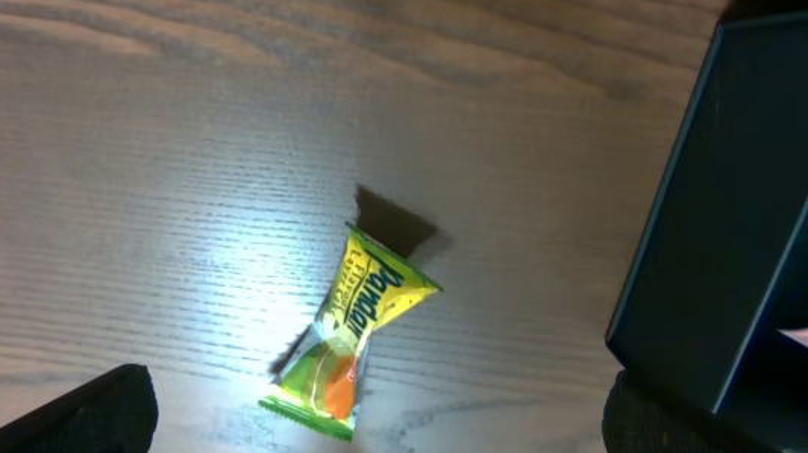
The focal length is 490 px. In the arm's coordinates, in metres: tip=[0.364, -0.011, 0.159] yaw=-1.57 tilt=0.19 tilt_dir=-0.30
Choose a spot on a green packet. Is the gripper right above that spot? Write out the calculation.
Green packet: at (381, 285)
Going straight down, the gripper lands at: (356, 196)
Offset right in the picture ≈ 0.011 m
Offset up in the picture ≈ -0.035 m
Picture right, in the arm's axes = (cos(yaw), sin(yaw)) = (cos(-1.57), sin(-1.57)) = (0.001, -1.000)
Picture up, in the arm's axes = (-sin(yaw), cos(yaw)) = (1.000, 0.001)
Move = offset right × picture right + offset up × picture up = 0.011 × (0.001, -1.000) + (-0.035) × (1.000, 0.001) = (-0.035, -0.011) m
Goal = tip + move = (0.364, -0.011) + (-0.035, -0.011) = (0.329, -0.022) m
Distance to move = √((-0.035)² + (-0.011)²) = 0.037 m
Lined up (within 0.02 m)? 0.037 ≥ 0.02, so no
